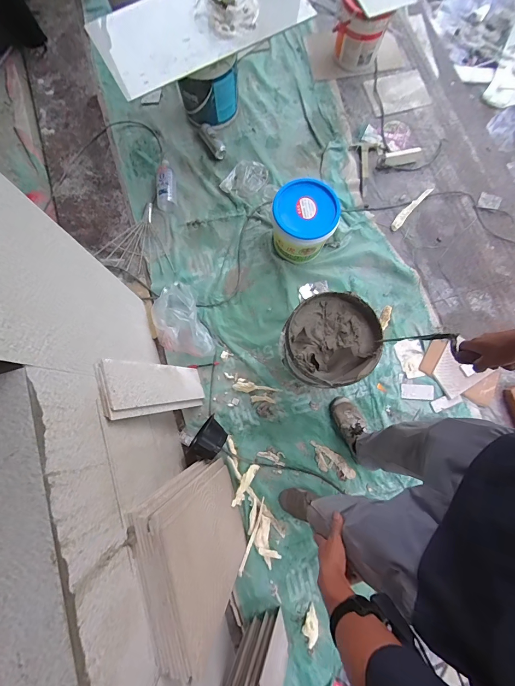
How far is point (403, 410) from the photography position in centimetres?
136.4

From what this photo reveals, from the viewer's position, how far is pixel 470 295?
144.9 cm

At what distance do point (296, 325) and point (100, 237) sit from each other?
3.383 feet

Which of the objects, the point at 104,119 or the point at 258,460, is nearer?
the point at 258,460

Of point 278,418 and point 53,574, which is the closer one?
point 53,574

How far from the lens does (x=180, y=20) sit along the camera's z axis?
115.4 centimetres

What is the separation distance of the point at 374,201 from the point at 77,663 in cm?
179.6

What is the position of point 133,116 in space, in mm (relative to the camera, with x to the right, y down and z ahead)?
(-605, -1109, 1542)

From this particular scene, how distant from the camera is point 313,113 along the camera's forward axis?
1569 mm

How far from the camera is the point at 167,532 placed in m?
0.72

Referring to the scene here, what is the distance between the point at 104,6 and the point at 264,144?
101.5cm

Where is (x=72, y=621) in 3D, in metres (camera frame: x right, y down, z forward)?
(-0.271, 0.409, 0.463)

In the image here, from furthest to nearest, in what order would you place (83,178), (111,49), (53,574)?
(83,178)
(111,49)
(53,574)

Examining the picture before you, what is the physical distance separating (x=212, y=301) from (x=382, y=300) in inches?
31.39

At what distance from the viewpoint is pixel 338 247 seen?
4.958 feet

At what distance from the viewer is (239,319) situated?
4.823ft

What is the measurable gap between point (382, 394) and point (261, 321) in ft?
2.07

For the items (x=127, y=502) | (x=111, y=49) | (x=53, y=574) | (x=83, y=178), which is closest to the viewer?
(x=53, y=574)

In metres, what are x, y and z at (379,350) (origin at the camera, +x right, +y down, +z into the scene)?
(0.409, 0.025, 1.061)

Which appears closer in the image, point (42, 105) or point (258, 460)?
point (258, 460)

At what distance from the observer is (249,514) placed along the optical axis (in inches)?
51.22

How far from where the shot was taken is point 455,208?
1.54 metres

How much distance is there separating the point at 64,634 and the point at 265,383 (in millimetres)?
1047
